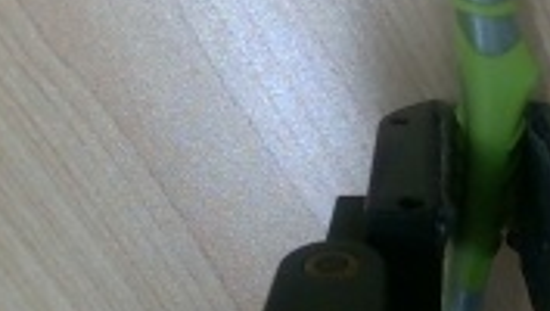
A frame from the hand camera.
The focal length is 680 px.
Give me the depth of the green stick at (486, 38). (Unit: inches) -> The camera is 3.1 in from the green stick at (486, 38).
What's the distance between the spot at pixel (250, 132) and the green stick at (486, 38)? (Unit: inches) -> It's about 1.8 in.
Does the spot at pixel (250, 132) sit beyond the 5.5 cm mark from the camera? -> yes
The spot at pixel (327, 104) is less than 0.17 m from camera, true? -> yes
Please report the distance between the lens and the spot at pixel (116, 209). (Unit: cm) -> It's about 12.2 cm away.
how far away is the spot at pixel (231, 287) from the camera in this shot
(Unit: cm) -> Depth: 12.3 cm.
